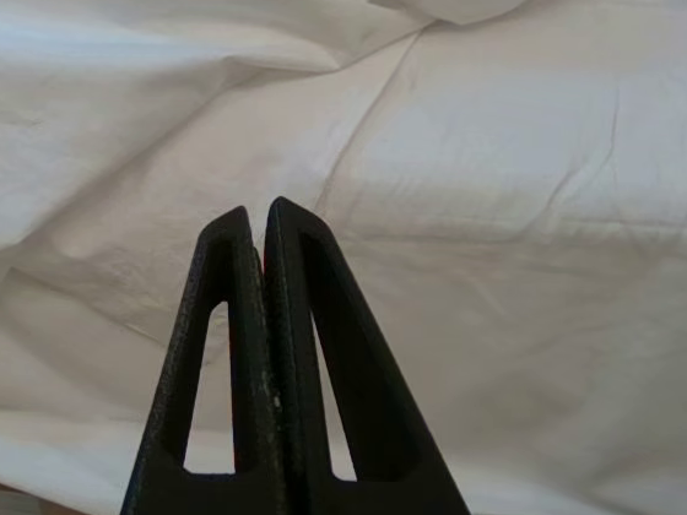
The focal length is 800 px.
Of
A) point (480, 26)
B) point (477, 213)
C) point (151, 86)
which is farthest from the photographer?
point (480, 26)

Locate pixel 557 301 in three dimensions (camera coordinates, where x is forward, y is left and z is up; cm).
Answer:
(44.5, -10.8, -2.3)

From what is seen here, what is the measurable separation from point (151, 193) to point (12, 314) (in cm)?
13.1

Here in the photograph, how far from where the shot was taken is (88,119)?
0.373 m

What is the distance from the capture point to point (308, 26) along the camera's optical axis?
1.333 feet

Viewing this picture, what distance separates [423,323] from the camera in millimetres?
454

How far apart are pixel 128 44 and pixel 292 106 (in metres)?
0.088

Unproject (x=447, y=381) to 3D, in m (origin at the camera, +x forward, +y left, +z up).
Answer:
(0.481, -0.057, -0.072)

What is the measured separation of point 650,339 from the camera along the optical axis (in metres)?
0.454

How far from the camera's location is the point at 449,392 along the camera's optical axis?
48.7 centimetres

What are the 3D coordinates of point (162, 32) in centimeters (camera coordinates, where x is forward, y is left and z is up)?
(38.5, 8.9, 11.0)

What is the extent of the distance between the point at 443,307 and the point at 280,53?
160 millimetres

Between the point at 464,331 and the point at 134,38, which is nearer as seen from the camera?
the point at 134,38

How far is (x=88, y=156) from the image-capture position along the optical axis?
1.240ft

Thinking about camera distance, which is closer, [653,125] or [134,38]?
[134,38]

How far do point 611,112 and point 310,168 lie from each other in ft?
0.500

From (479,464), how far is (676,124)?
22.8cm

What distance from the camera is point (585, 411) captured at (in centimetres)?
48.8

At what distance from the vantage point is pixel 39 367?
49.1 cm

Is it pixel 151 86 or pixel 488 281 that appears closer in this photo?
pixel 151 86

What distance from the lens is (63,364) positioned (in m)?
0.489

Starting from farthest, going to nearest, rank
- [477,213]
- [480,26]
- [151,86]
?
[480,26], [477,213], [151,86]

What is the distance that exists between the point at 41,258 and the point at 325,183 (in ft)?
0.510
